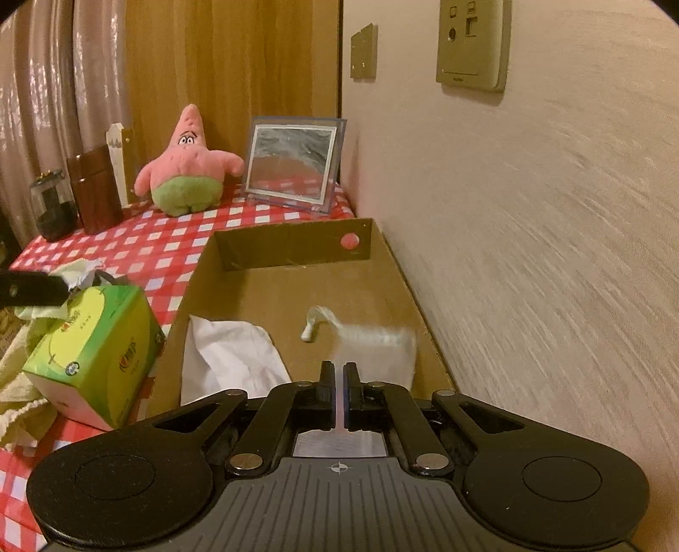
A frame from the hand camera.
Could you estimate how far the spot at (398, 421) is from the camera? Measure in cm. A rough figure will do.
Roughly 8 cm
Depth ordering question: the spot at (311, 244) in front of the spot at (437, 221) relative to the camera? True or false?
False
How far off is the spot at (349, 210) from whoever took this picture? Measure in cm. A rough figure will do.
Roughly 58 cm
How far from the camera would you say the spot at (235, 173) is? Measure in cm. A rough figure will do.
Roughly 60 cm
